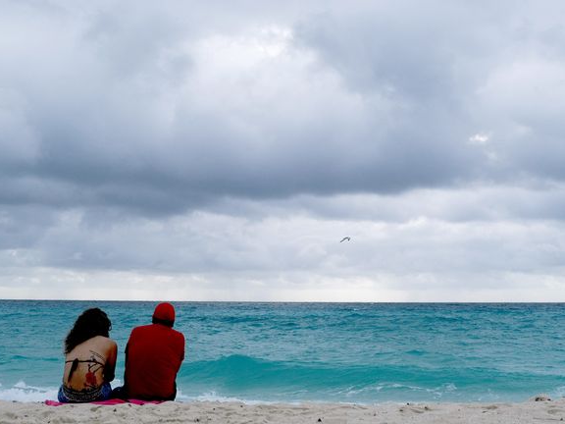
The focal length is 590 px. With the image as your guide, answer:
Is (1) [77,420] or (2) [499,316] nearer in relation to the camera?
(1) [77,420]

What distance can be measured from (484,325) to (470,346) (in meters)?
12.1

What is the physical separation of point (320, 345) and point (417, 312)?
30.5m

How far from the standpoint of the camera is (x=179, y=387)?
598 inches

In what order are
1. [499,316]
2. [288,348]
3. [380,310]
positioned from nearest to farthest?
[288,348]
[499,316]
[380,310]

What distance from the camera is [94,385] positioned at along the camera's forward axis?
7316mm

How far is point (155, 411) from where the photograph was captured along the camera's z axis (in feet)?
23.1

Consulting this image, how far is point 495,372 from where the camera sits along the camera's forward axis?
1652 cm

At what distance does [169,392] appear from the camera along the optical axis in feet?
25.2

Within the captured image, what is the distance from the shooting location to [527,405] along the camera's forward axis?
8254 mm

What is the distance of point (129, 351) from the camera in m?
7.30

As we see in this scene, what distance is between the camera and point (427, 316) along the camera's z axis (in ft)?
139

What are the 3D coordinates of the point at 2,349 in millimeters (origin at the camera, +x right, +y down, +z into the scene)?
(-9705, 4784, 20496)

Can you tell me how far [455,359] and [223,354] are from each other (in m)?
7.53

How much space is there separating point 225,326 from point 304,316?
12.4 metres

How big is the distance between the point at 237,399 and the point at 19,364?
320 inches

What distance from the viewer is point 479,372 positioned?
54.0ft

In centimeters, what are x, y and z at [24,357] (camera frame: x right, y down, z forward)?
(-825, 466, 1888)

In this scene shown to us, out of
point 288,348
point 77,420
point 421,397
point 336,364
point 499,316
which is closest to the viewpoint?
point 77,420

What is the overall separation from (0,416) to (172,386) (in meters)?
2.02

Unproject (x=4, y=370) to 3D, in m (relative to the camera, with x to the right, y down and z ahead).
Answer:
(-7.89, 4.50, 16.78)

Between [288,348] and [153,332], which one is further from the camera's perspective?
[288,348]

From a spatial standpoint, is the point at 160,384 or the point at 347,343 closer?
the point at 160,384
